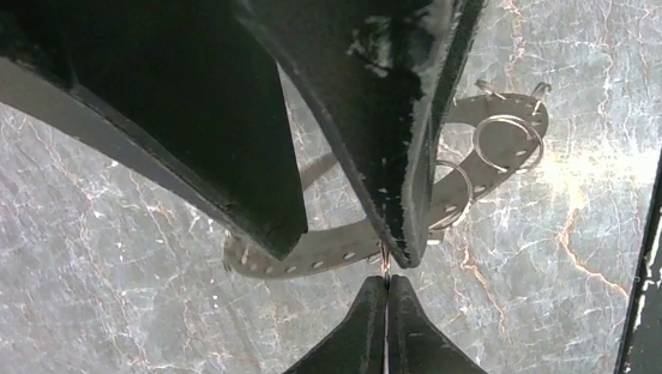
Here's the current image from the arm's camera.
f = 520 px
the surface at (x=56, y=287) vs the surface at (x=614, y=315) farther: The surface at (x=56, y=287).
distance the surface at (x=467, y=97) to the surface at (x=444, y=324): 6.2 inches.
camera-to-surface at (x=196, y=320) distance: 15.7 inches.
